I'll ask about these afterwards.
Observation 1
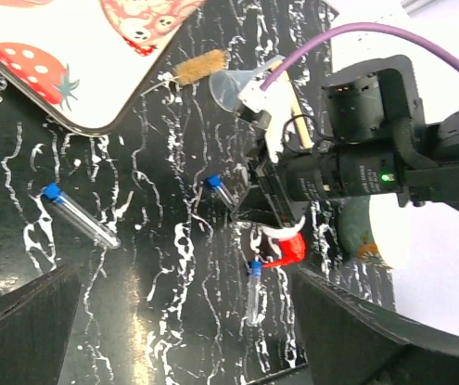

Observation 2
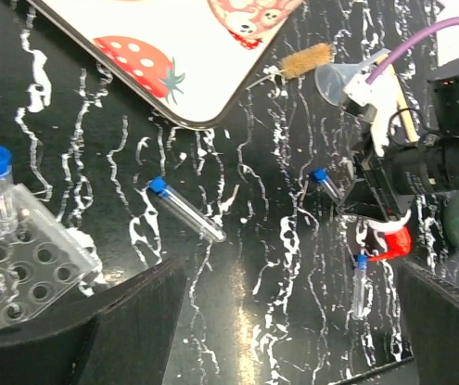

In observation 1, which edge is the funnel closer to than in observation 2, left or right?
left
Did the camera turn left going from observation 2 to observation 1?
no
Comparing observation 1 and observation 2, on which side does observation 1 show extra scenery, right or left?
right
